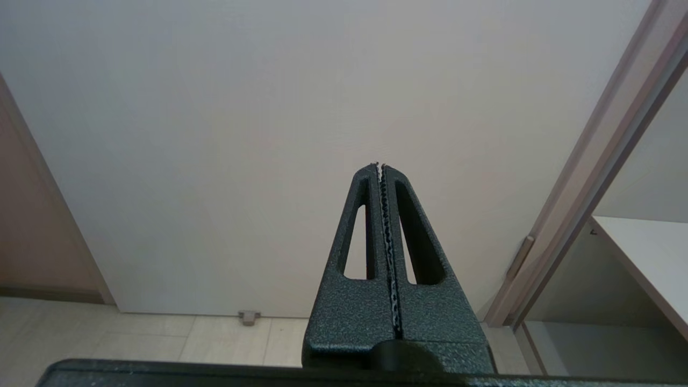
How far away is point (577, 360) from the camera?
0.753 m

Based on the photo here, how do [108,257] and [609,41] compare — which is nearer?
[609,41]

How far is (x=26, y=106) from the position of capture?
534 millimetres

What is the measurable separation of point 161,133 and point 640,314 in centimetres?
108.3

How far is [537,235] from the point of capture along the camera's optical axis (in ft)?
2.231

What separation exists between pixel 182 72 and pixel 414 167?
39.9cm

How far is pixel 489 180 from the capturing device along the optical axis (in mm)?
615

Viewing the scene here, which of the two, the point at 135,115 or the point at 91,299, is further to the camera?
the point at 91,299

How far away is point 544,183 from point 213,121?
58.9 cm

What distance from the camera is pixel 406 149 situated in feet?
1.903

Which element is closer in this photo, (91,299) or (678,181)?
(678,181)

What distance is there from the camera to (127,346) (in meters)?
0.802

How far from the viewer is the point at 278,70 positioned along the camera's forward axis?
0.501 metres

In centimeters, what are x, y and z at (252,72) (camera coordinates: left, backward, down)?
(13.3, -50.2, -18.5)

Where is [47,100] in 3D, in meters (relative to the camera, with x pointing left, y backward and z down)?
(0.463, -0.529, -0.153)

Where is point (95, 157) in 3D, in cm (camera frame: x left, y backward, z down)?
(43.1, -58.9, -7.0)

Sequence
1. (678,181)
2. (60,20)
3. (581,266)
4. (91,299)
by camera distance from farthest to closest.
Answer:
(91,299) > (581,266) > (678,181) > (60,20)

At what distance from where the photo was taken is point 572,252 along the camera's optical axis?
0.677 metres

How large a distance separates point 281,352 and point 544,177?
67.8cm

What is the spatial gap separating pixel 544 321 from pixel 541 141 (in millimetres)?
494

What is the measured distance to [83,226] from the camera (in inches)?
27.20

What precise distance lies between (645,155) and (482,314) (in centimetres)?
51.3

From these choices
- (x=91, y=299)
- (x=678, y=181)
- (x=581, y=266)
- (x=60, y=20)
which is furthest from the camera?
(x=91, y=299)
